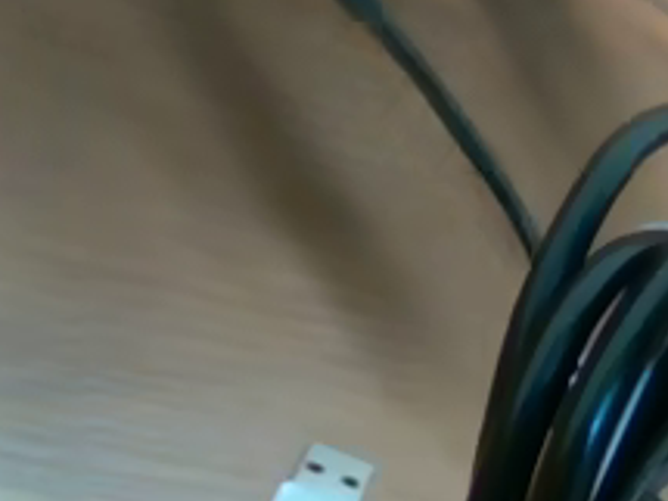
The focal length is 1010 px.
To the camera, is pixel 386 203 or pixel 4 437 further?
pixel 386 203

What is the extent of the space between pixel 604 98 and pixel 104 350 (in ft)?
0.47

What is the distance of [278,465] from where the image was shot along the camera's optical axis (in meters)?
0.24

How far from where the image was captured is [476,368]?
25.4cm

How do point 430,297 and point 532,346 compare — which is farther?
point 430,297

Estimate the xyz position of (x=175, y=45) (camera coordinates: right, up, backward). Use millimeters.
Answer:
(-34, 45, -238)

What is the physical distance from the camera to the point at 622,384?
9.2 centimetres

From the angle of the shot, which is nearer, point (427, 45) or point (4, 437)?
point (4, 437)

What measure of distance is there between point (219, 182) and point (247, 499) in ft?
0.24

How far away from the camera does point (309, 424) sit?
242 mm

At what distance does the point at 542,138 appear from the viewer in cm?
26.1

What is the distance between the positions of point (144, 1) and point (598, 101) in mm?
116

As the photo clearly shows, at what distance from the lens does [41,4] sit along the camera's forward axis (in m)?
0.23

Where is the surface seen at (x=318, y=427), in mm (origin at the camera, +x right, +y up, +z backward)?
(-3, -43, -243)

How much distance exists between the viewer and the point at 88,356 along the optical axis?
0.23 m

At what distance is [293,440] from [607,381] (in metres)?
0.16

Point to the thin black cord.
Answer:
(576, 399)

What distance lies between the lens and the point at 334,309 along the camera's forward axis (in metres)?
0.24
